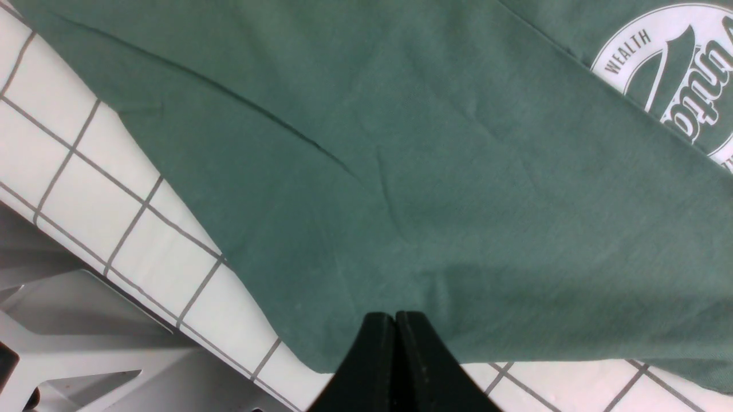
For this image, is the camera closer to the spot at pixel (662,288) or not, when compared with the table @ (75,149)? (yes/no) Yes.
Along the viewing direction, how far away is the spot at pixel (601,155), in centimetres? 23.0
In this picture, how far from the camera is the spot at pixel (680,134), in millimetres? 225
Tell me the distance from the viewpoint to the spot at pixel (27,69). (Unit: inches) 10.6
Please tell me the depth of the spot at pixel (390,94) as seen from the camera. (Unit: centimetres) 23.9
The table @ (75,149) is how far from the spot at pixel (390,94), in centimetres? 16.9
